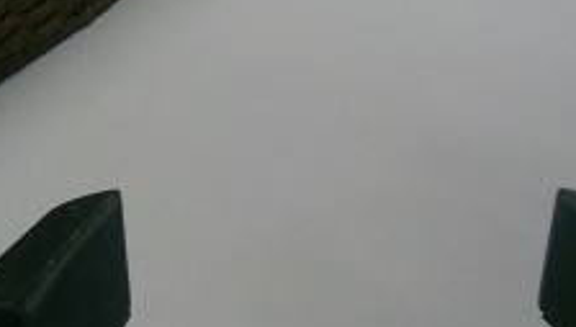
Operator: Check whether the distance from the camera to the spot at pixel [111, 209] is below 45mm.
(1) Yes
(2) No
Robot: 2
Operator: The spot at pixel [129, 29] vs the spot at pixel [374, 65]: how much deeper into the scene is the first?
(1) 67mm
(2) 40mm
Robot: 1
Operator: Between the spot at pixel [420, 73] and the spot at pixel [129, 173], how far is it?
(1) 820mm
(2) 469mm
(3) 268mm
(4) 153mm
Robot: 4
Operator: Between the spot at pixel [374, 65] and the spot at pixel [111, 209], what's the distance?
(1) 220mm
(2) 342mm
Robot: 1
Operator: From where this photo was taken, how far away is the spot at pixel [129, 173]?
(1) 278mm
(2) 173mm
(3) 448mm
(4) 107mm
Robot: 1
